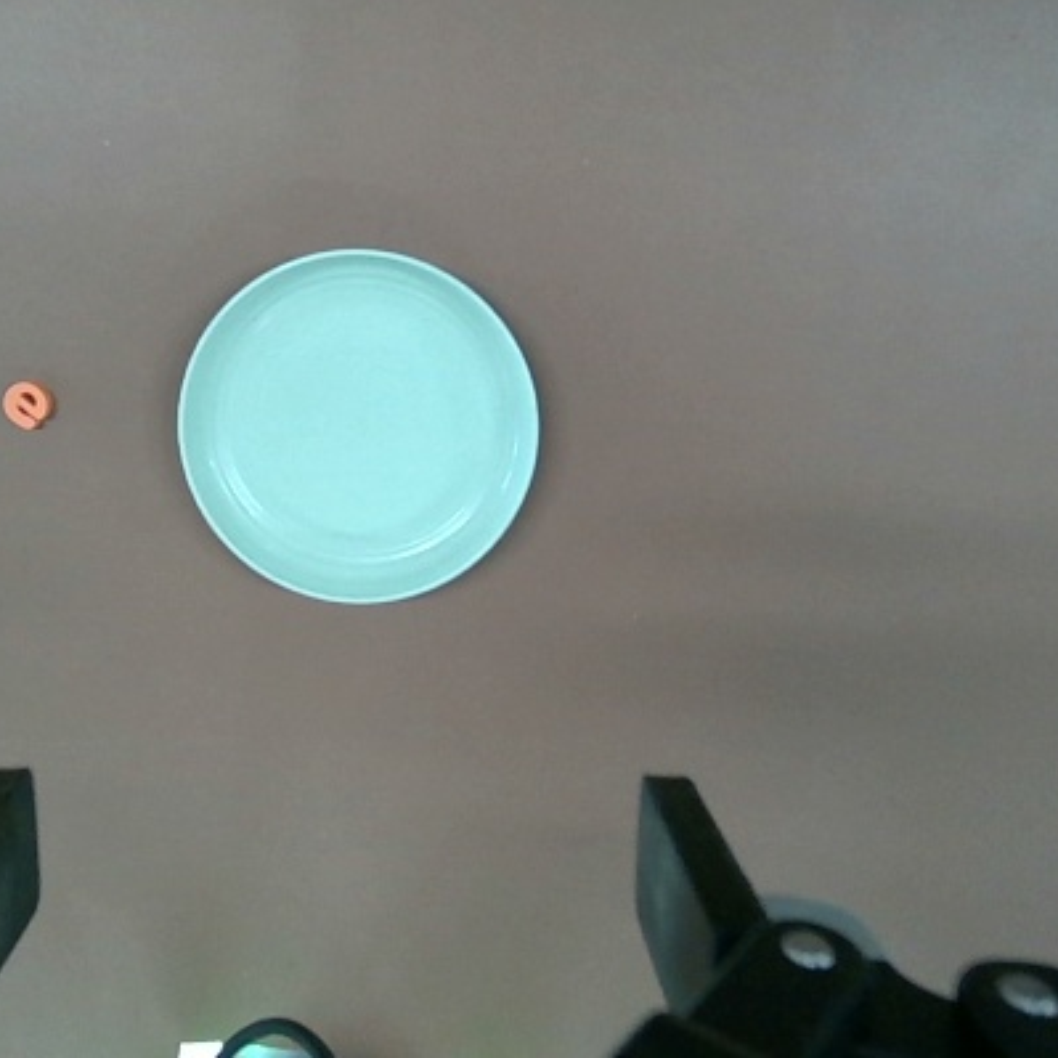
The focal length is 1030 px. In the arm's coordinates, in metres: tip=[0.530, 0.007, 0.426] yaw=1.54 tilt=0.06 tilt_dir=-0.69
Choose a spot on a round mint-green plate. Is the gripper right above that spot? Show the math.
Round mint-green plate: at (359, 401)
Going straight down, the gripper lands at: (417, 407)
Gap right in the image ~ -0.033 m
Gap up in the image ~ 0.004 m
Image right, in the arm's axes = (cos(yaw), sin(yaw)) = (cos(1.54), sin(1.54)) = (0.031, 1.000)
Image up, in the arm's axes = (-sin(yaw), cos(yaw)) = (-1.000, 0.031)
Move = gap right * image right + gap up * image up = -0.033 * (0.031, 1.000) + 0.004 * (-1.000, 0.031) = (-0.005, -0.033) m
Target = tip + move = (0.530, 0.007) + (-0.005, -0.033) = (0.525, -0.026) m
Length of the move = sqrt((-0.005)**2 + (-0.033)**2) = 0.033 m
Lined up (within 0.02 m)? 0.033 >= 0.02, so no
